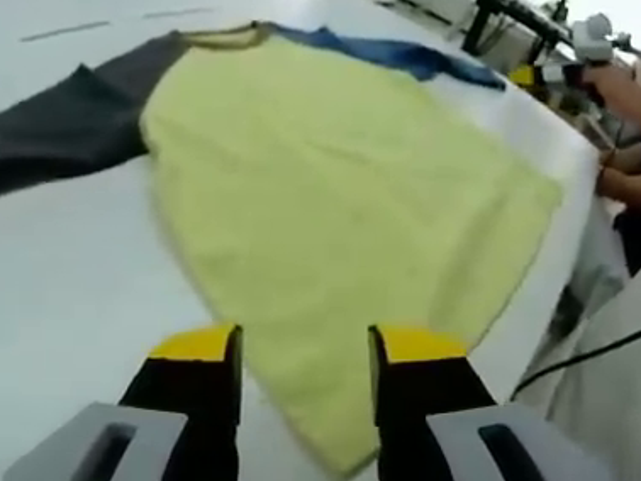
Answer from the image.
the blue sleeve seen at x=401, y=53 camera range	47.2 cm.
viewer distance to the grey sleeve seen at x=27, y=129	20.4 cm.
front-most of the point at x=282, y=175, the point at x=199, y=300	The point at x=199, y=300.
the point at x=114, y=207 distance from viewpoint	19.9 cm.
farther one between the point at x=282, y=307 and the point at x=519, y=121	The point at x=519, y=121.
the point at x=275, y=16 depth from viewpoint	47.5 cm.
